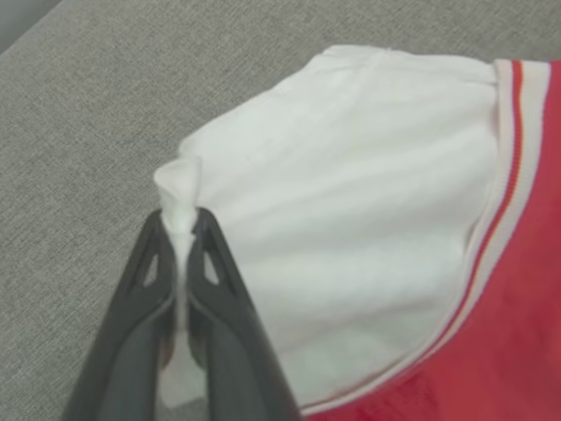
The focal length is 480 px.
Question: distance from camera to point 413,416?
Answer: 18.0 cm

Question: Could you estimate how far point 32,362 is from the camera?
Answer: 17.8 cm

Question: What's the straight distance from point 76,295 over to point 32,362?
Answer: 3.2 cm

Question: Work out how far point 0,333 is from the camera's viewpoint.
Answer: 18.1 cm

Question: Determine whether point 130,22 is positioned farther from the camera than point 557,259. Reply YES or NO.
Answer: YES

Question: For this image, determine the depth of point 507,320.
Answer: 18.9 cm

Question: How far is point 76,295 from me, looking through this camera?
Answer: 18.7 cm

Question: Report the point-to-point distance between point 0,333 and point 557,259.
Answer: 21.1 cm

